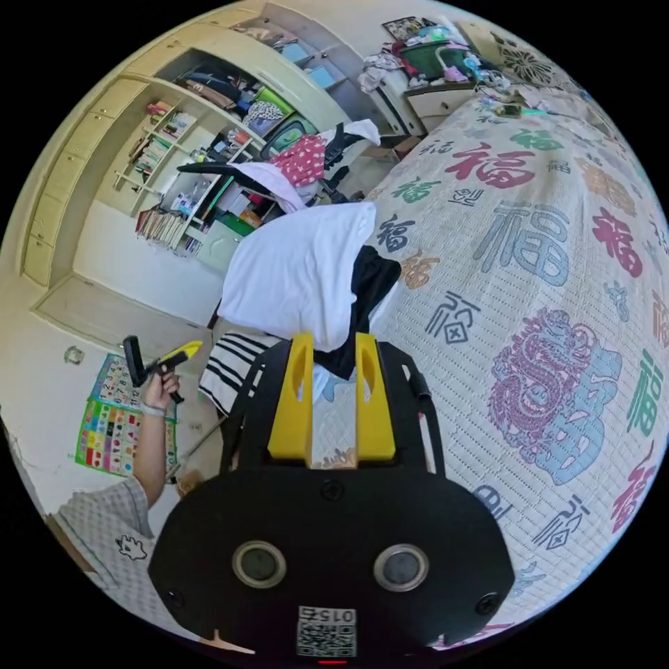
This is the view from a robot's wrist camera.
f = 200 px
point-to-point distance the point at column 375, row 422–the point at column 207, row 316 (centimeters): 287.2
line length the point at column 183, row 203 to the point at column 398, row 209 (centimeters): 205.0
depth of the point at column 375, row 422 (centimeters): 6.7
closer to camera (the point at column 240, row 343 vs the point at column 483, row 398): point at column 483, row 398
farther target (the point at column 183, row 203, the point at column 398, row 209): point at column 183, row 203
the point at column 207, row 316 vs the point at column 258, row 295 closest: point at column 258, row 295
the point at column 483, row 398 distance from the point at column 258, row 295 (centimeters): 33.3
